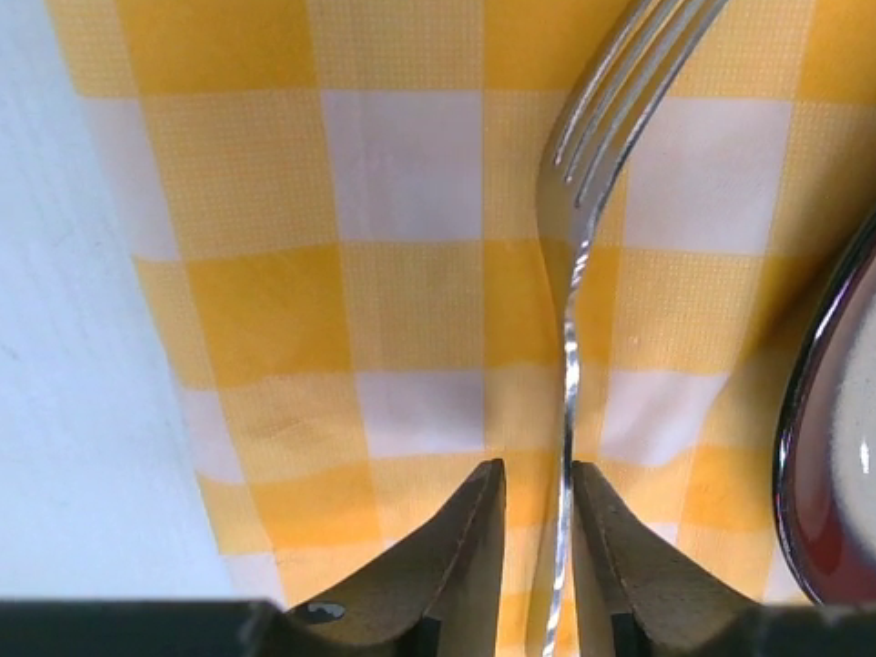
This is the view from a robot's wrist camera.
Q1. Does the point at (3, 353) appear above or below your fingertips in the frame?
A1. above

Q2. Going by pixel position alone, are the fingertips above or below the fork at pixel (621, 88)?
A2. below

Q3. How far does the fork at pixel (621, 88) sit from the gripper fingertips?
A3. 7.7 cm

